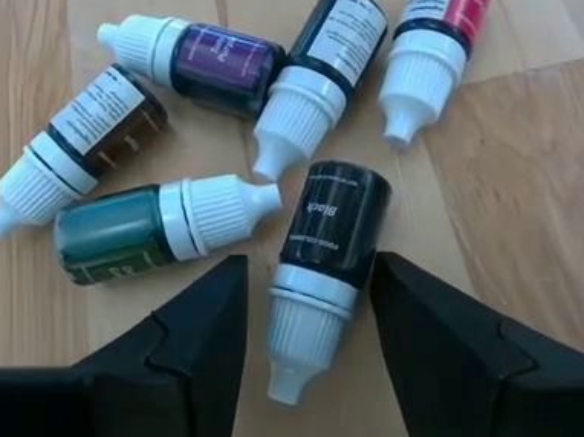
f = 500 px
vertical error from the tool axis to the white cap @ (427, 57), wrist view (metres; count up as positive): 0.046
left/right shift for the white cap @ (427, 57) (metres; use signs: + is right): 0.024
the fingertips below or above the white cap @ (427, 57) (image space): below
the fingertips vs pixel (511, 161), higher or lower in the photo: lower
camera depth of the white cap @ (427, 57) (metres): 0.108
